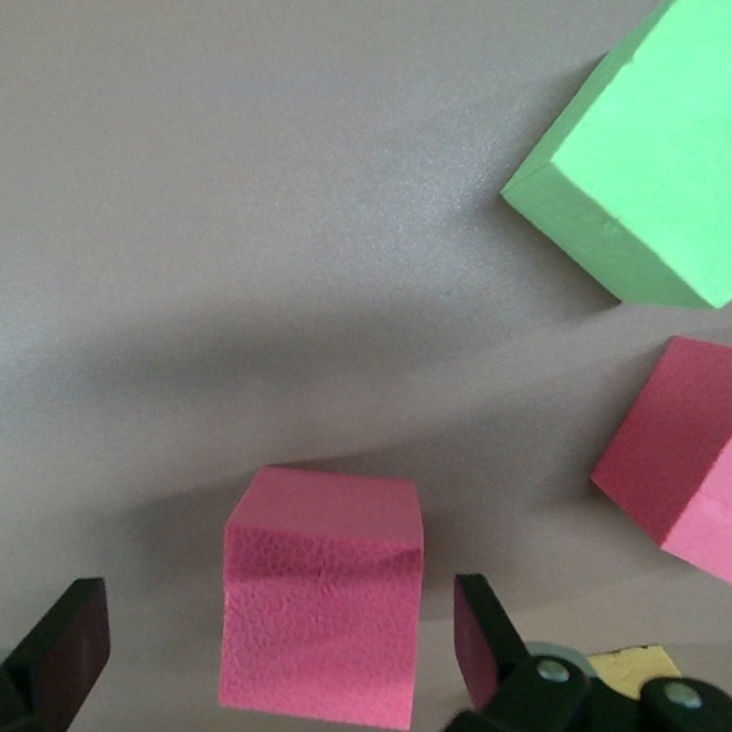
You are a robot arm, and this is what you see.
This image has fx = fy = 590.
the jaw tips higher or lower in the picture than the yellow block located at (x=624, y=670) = Higher
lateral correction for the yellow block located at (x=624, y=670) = 12 cm to the right
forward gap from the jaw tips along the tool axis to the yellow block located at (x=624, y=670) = 4 cm
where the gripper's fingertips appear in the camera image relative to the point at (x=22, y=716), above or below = Above
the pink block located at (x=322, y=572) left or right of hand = Right
